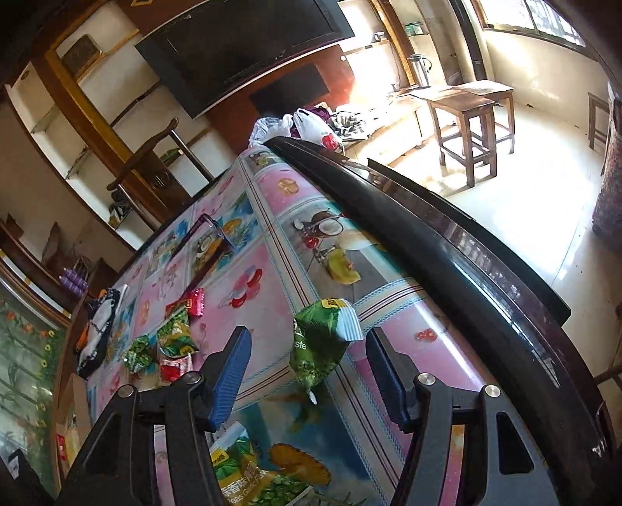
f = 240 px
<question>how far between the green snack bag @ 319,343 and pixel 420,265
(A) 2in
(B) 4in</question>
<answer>B</answer>
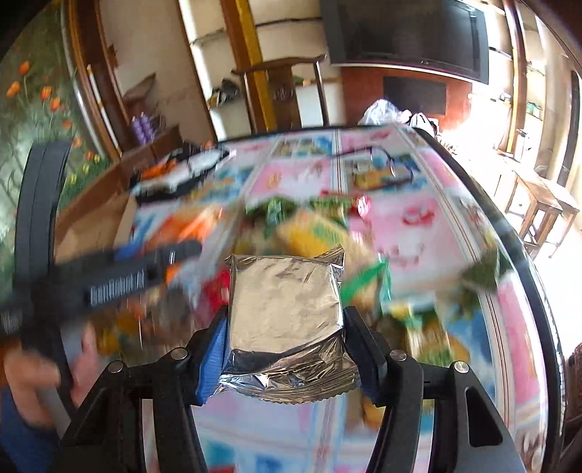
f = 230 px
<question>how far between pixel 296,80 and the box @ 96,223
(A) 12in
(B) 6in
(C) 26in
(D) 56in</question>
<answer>D</answer>
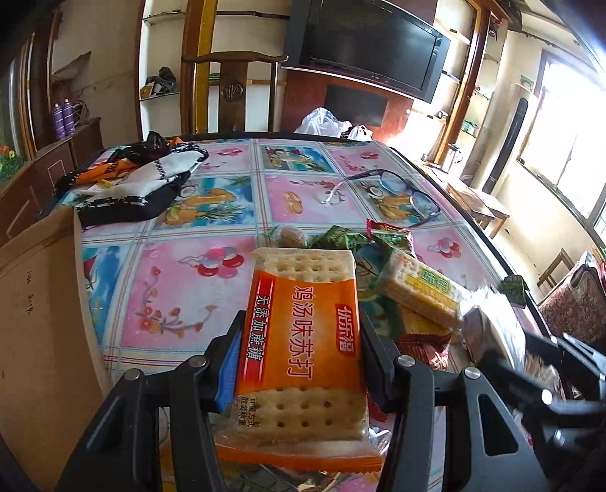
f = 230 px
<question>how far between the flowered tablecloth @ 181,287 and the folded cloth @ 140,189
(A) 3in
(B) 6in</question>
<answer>B</answer>
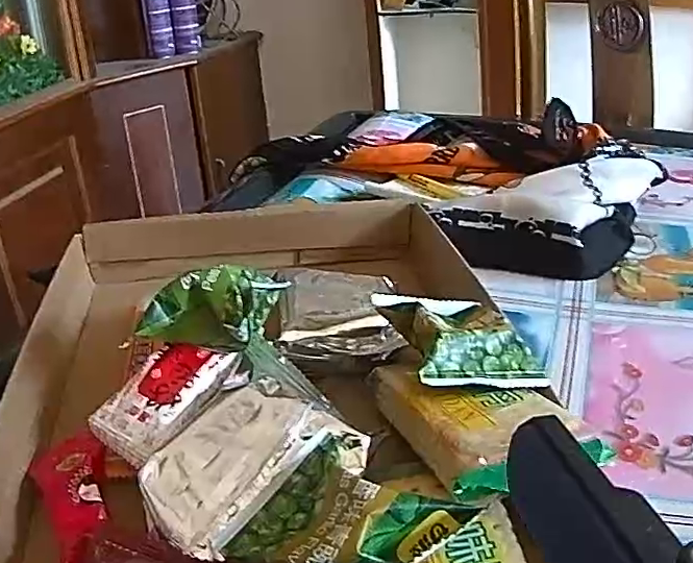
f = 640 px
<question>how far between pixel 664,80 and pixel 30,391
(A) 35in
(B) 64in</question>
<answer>B</answer>
